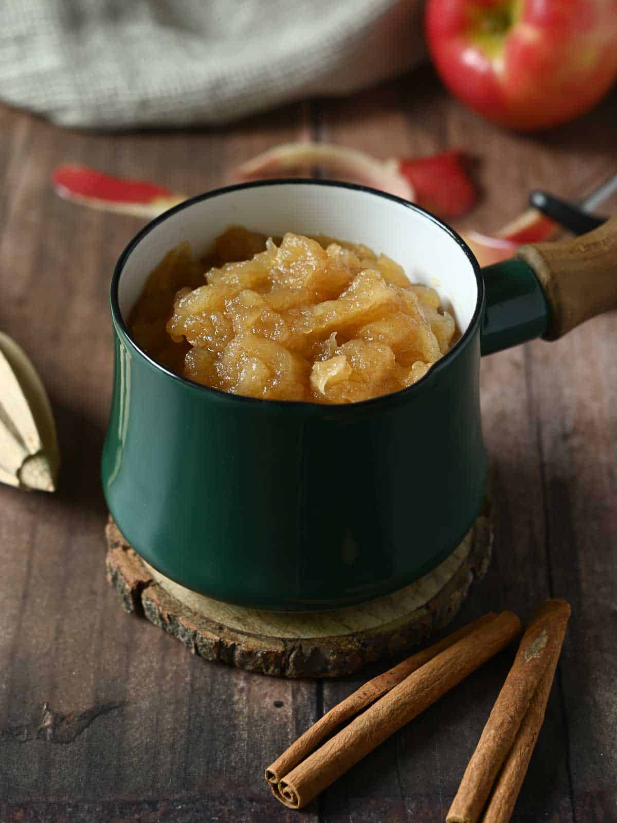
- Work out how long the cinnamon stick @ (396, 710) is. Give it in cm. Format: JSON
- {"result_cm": 7.5}
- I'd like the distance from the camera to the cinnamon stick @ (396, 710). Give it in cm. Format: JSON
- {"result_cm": 37.6}
